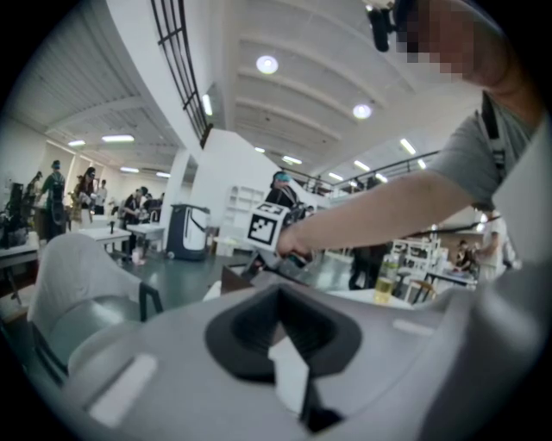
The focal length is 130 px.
Operator: Would you say the spot at (278, 127) sits under 32 ft away from the camera?
Robot: Yes
Operator: Would you say the spot at (177, 160) sits under 20 ft away from the camera?
Robot: Yes
Operator: Would you say the spot at (171, 162) sits under 20 ft away from the camera?
Robot: Yes
Operator: Would you say the spot at (257, 127) sits under 10 ft away from the camera?
Robot: No
Operator: Would you say the spot at (171, 270) sits under 10 ft away from the camera?
Robot: Yes
Operator: Would you say the spot at (233, 112) sits under 7 ft away from the camera?
Robot: No
